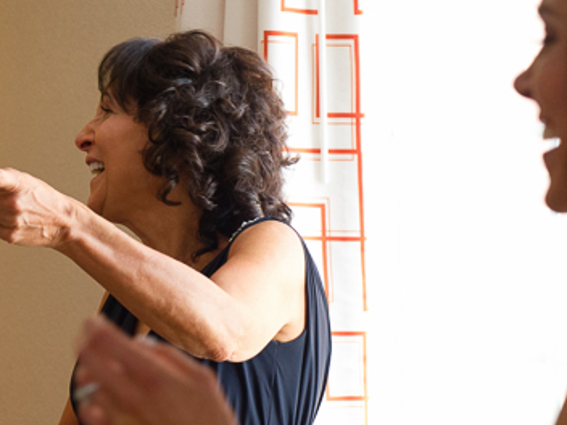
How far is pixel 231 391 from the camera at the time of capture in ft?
6.17

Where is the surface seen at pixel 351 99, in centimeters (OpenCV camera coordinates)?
(12, -20, 241)

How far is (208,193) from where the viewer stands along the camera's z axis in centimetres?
201

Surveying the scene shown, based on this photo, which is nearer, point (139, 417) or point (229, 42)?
point (139, 417)

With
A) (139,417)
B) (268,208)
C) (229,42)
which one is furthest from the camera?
(229,42)

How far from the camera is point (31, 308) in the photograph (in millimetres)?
3377

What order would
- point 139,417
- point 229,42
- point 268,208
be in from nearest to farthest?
1. point 139,417
2. point 268,208
3. point 229,42

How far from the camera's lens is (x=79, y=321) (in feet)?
10.3

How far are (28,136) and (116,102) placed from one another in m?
1.39

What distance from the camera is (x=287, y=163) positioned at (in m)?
2.22

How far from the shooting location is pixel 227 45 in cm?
227

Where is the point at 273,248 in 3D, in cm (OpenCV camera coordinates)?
(-2, 5, 192)

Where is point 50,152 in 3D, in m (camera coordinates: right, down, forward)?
(-0.58, -0.15, 3.31)

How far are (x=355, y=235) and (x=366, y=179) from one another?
0.35ft

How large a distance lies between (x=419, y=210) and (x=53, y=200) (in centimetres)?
95

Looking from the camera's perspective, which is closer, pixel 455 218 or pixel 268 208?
pixel 268 208

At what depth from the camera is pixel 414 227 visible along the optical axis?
8.23ft

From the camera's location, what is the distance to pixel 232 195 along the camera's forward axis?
2.02 m

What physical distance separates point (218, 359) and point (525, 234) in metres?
0.69

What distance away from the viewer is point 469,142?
2.43 meters

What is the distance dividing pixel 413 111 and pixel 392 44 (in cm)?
13

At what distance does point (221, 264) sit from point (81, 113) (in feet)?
4.45
